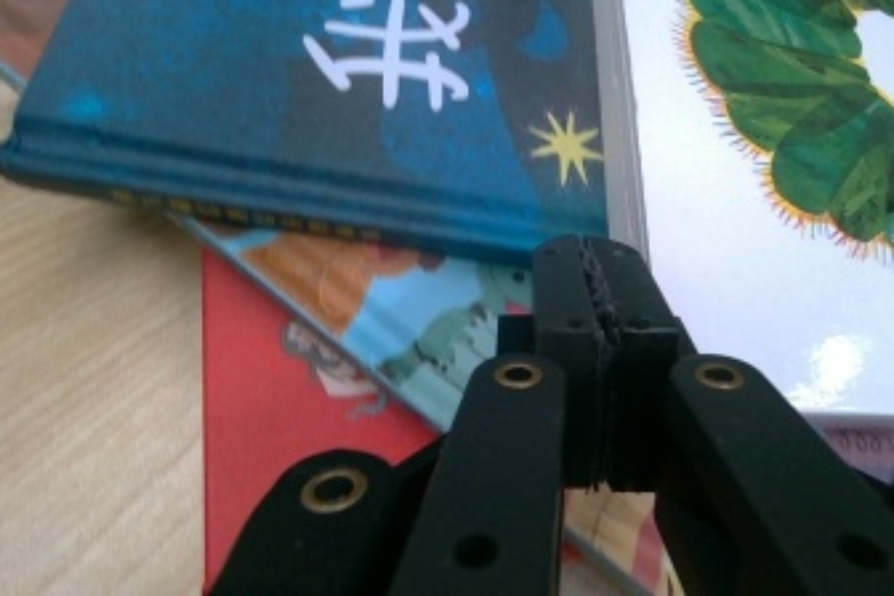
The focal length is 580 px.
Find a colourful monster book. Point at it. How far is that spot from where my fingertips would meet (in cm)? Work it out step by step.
Where the fingertips would meet: pixel (576, 309), depth ≈ 11.2 cm
Colourful monster book: pixel (349, 97), depth ≈ 11.5 cm
Forward = object depth − fingertip depth = 11.5 − 11.2 = 0.3 cm
Right of the fingertips ≈ -4.5 cm
Down from the fingertips ≈ -4.2 cm
Total distance = √(forward² + right² + down²) = √(0.3² + (-4.5)² + (-4.2)²) = 6.2 cm
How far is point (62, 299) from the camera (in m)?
0.117
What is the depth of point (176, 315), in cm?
12.0
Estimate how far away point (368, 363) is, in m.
0.105
